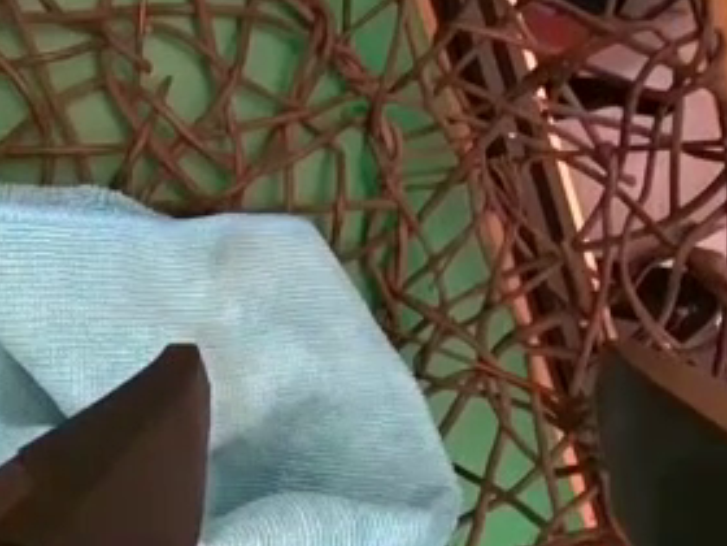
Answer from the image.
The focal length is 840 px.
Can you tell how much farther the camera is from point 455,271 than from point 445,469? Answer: 1.8 in
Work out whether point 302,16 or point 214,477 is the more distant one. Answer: point 302,16
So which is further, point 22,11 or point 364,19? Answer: point 364,19
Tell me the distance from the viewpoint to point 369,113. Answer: 12.0 in
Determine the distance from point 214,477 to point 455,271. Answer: 5.2 in
